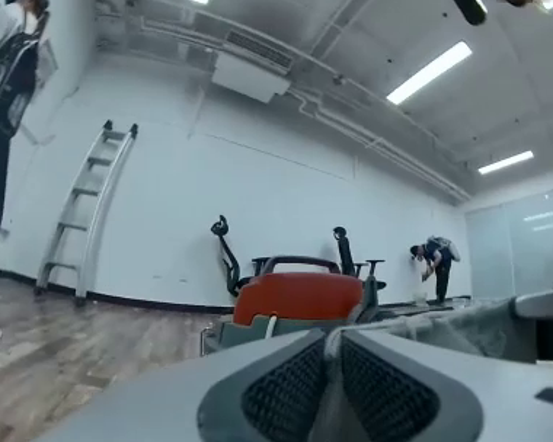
Looking through the camera, point (475, 147) is about 3.81 metres away.
Point (149, 183) has a depth from the camera of 2.55 metres.
The camera's distance to point (163, 50) is greater than its distance to point (371, 23) by 0.59 metres.
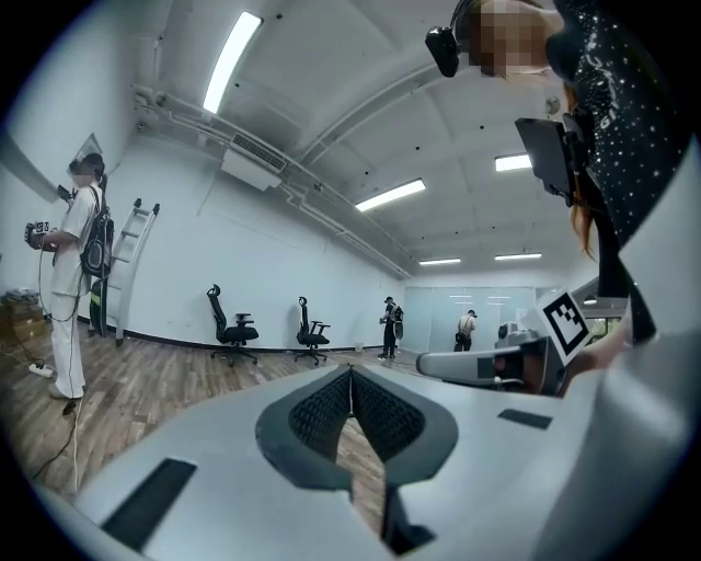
Looking through the camera, point (446, 342) is about 4.86 metres away.
Point (308, 138) has a depth from the camera of 2.13 metres.
